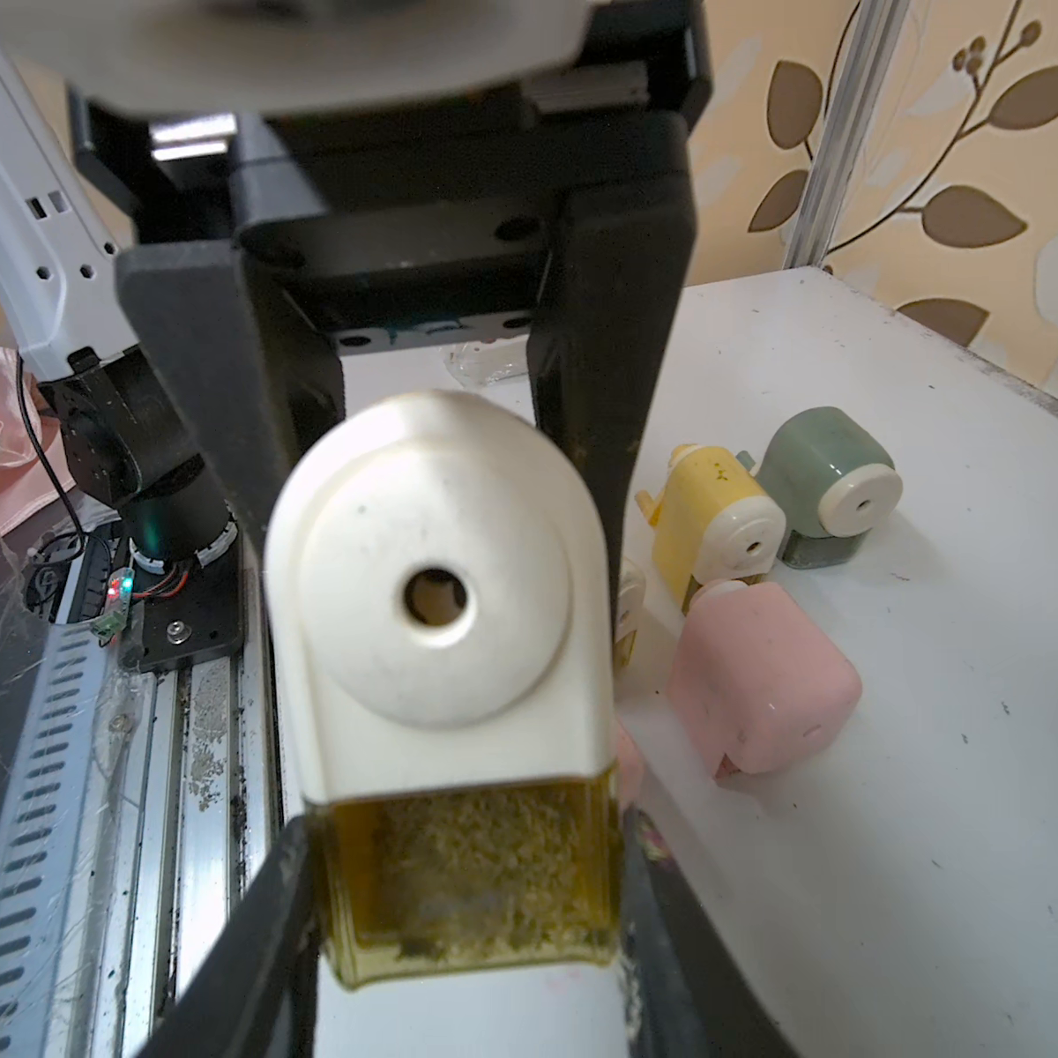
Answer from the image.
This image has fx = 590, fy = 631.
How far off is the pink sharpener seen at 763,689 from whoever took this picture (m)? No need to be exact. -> Depth: 0.25m.
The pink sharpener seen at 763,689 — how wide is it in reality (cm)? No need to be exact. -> 8cm, roughly.
